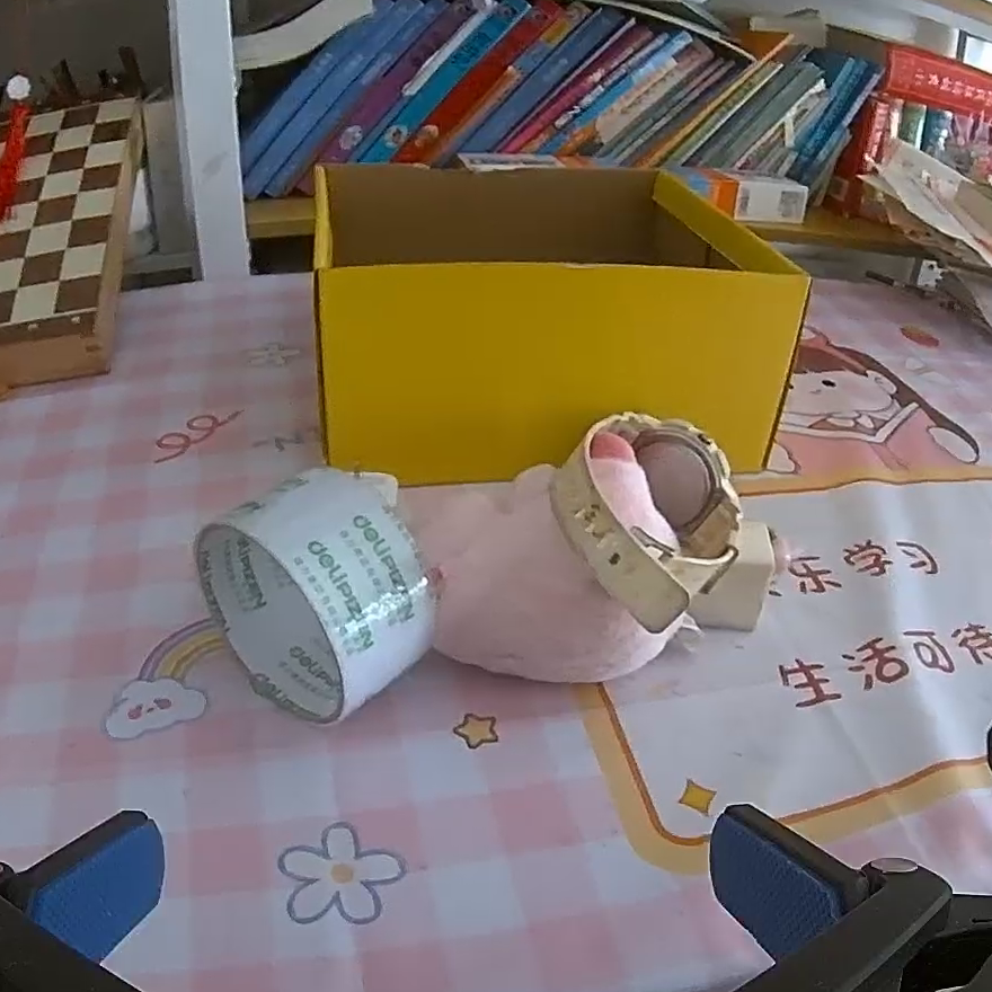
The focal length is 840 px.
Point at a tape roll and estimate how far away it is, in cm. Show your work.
Location: (324, 602)
Edges: (272, 492), (378, 693)
Size in the image = sqrt((378 - 272)^2 + (693 - 492)^2) = 227 px
Actual size ≈ 7.6 cm
Depth = focal length * actual size / size in the image = 840 * 7.6 / 227 = 28.1 cm
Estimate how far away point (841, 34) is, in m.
0.70
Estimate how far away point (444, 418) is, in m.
0.40
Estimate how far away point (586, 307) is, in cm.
36.3
